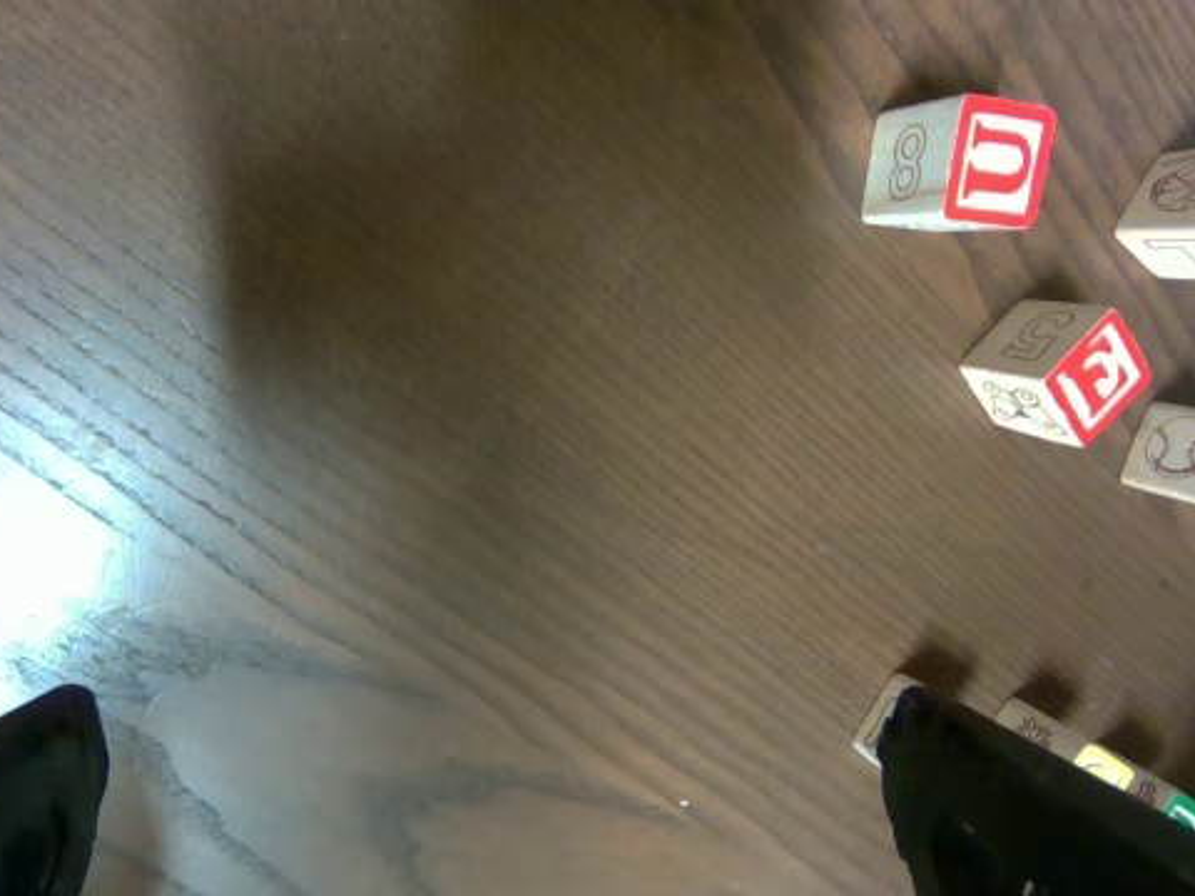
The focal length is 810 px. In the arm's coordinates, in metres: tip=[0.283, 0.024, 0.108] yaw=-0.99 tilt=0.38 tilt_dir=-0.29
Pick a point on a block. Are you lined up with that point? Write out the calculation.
Block: pixel (959, 160)
Spot straight below the gripper: (345, 483)
Error right in the picture ≈ 0.149 m
Error up in the picture ≈ 0.083 m
Picture right, in the arm's axes = (cos(yaw), sin(yaw)) = (cos(-0.99), sin(-0.99)) = (0.549, -0.836)
Picture up, in the arm's axes = (-sin(yaw), cos(yaw)) = (0.836, 0.549)
Move = error right × picture right + error up × picture up = 0.149 × (0.549, -0.836) + 0.083 × (0.836, 0.549) = (0.151, -0.079) m
Goal = tip + move = (0.283, 0.024) + (0.151, -0.079) = (0.434, -0.055) m
Length of the move = √(0.151² + (-0.079)²) = 0.170 m
Lined up (within 0.02 m)? 0.170 ≥ 0.02, so no
